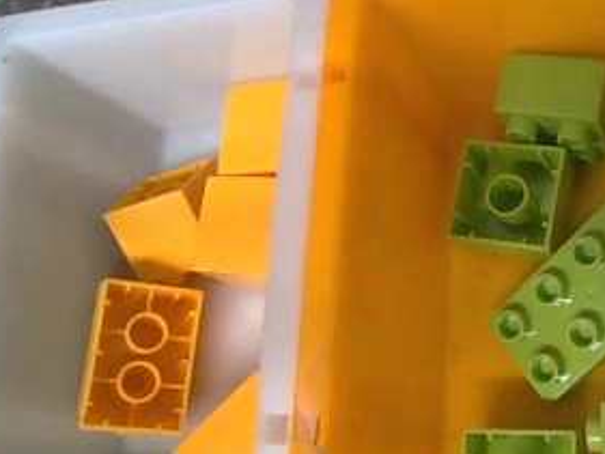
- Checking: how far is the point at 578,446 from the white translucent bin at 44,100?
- 0.198 meters
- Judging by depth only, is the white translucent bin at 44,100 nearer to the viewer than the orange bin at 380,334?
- no
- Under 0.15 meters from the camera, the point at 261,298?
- no
